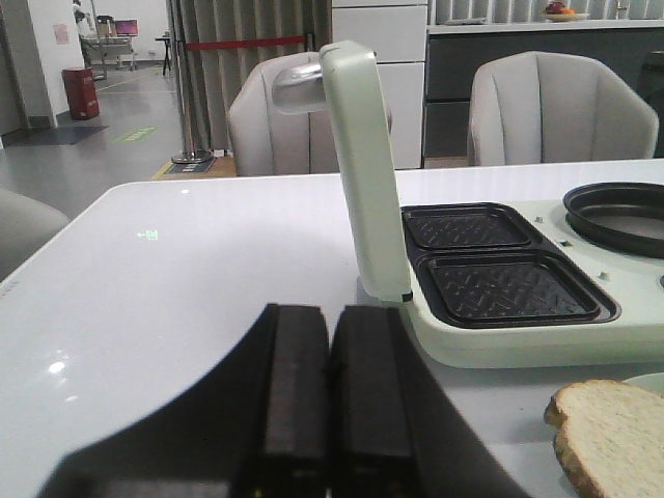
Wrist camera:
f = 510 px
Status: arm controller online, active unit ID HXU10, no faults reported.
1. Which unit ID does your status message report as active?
HXU10
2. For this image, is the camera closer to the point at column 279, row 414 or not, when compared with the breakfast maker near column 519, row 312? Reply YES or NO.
YES
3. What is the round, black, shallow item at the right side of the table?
A frying pan
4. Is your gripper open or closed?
Closed
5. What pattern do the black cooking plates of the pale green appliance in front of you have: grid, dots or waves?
Grid
